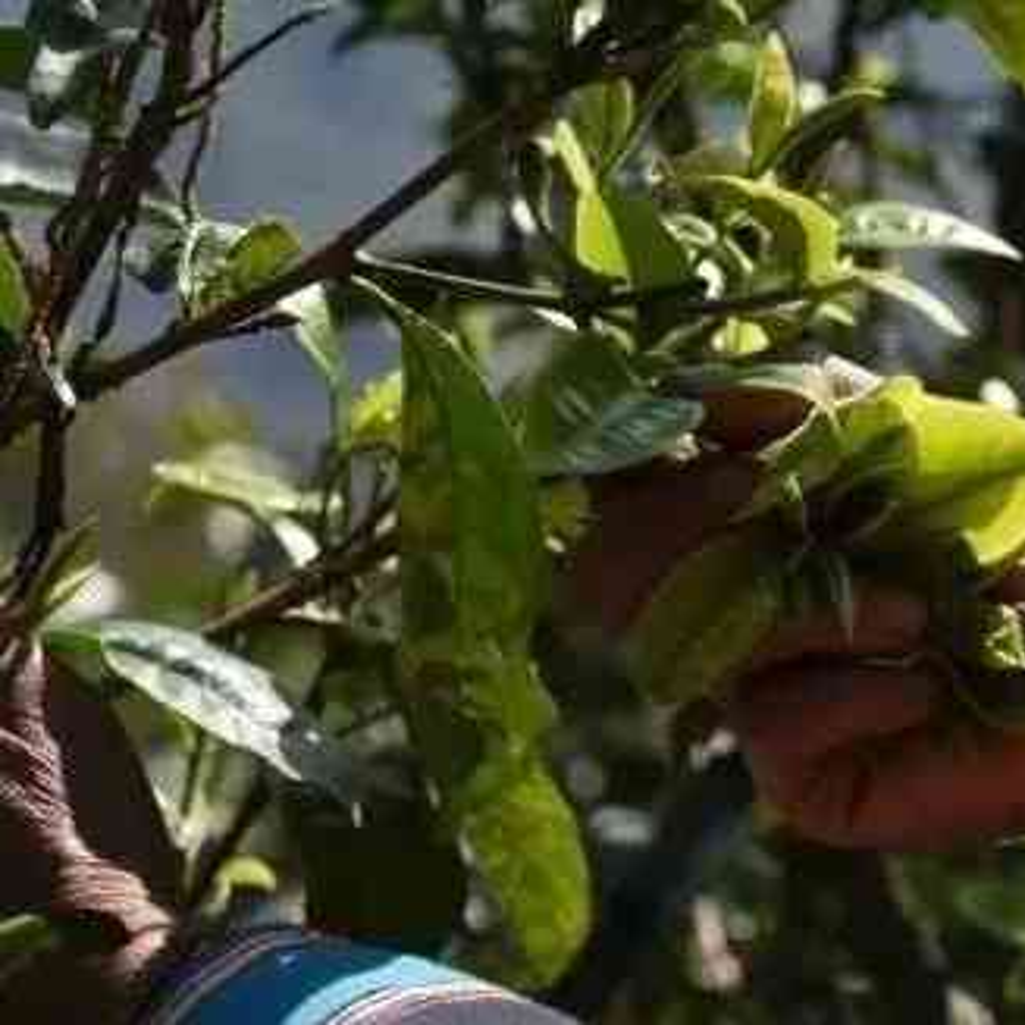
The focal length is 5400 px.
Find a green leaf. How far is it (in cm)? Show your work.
Location: (481, 656)
Endpoints: (412, 311), (537, 982)
Apparent span = √((537 − 412)² + (982 − 311)²) = 683 px
Physical span ≈ 13.9 cm
Depth = focal length × physical span / apparent span = 5400 × 13.9 / 683 = 109.9 cm
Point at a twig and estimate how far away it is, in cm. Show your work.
Location: (358, 230)
Endpoints: (1, 437), (653, 54)
Apparent span = √((653 − 1)² + (437 − 54)²) = 756 px
Physical span ≈ 15.0 cm
Depth = focal length × physical span / apparent span = 5400 × 15.0 / 756 = 107.1 cm
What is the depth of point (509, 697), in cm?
109.9
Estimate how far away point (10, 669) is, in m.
1.078
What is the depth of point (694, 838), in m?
1.504
